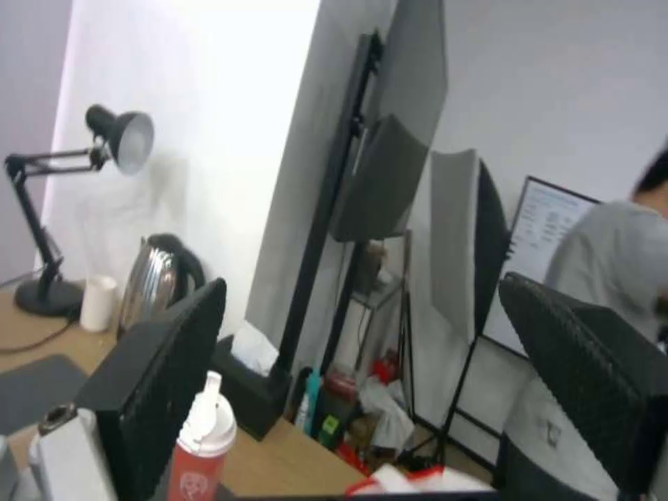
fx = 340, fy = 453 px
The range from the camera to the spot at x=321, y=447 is 871 mm.
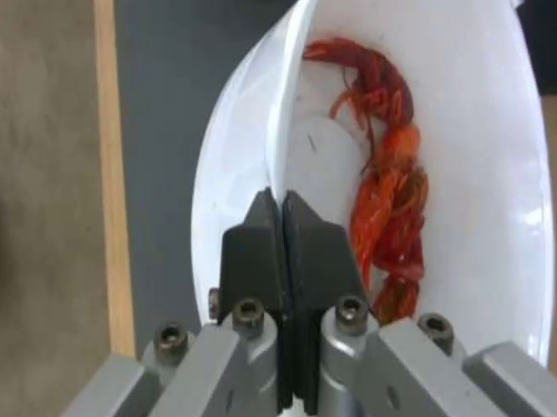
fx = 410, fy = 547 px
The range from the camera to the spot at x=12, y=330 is 1011 mm.
